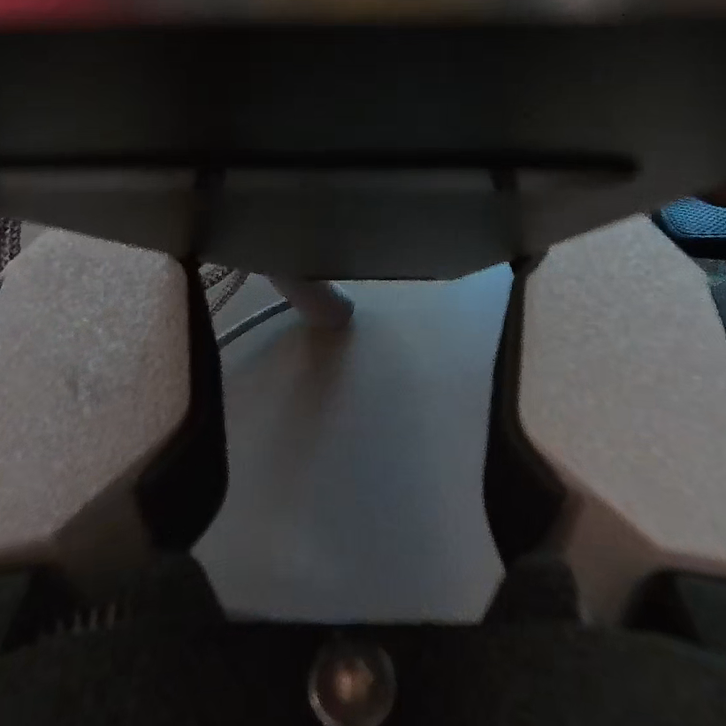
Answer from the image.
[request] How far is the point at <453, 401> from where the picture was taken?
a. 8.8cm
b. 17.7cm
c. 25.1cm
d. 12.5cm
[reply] c
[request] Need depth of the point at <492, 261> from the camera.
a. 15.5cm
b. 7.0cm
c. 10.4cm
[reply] c
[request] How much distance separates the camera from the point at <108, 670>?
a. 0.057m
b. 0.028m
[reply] a
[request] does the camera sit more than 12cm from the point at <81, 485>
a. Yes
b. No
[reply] b
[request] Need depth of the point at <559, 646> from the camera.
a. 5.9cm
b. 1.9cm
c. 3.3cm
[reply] a
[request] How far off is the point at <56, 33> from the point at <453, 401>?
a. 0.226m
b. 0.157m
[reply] a
